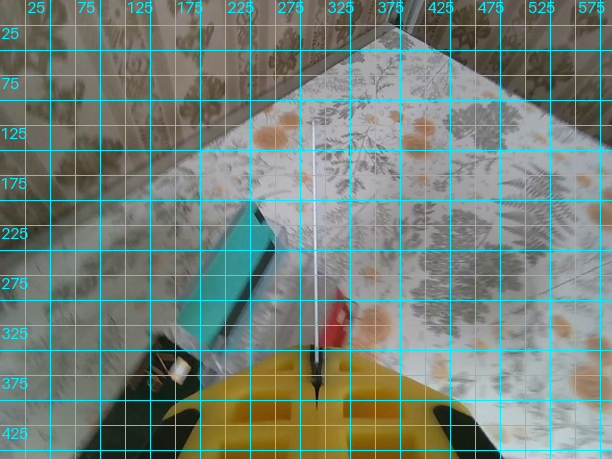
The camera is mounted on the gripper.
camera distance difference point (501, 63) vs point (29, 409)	0.338 metres
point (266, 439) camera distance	0.057 metres
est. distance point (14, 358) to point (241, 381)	0.309 metres
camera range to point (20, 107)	0.279 metres
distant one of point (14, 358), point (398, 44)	point (398, 44)
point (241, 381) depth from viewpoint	0.073 metres
